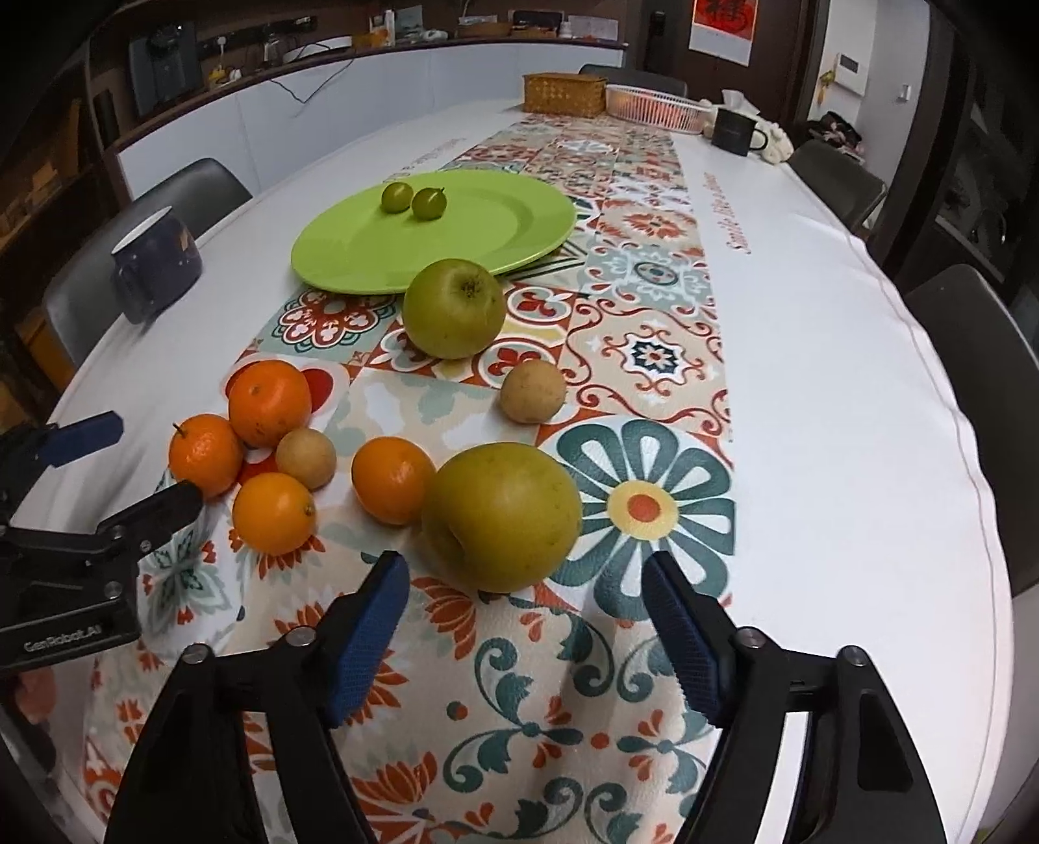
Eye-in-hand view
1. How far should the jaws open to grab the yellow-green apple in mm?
47
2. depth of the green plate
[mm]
248
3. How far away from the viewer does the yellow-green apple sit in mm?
106
